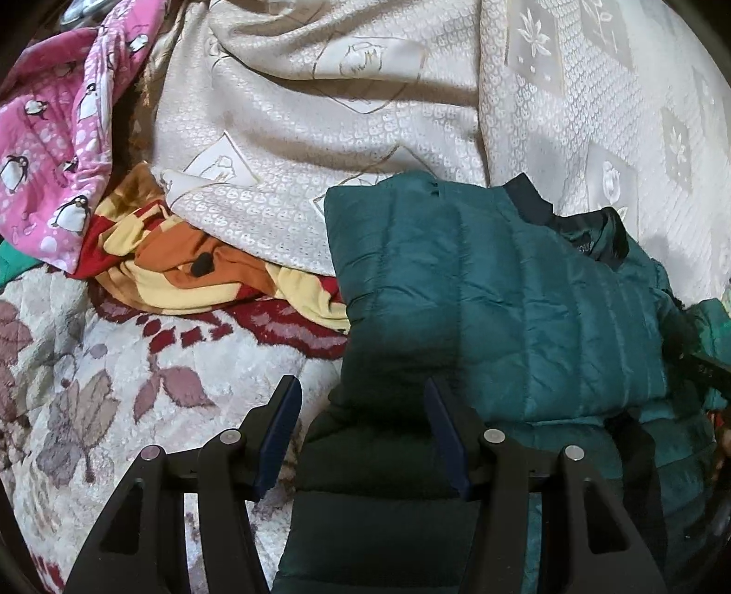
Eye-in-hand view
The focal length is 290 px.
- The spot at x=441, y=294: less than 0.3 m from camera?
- yes
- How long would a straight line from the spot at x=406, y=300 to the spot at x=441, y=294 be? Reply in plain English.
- The actual distance between the spot at x=406, y=300 and the spot at x=441, y=294 is close to 0.02 m.
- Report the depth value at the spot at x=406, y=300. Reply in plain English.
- The spot at x=406, y=300 is at a depth of 0.16 m.
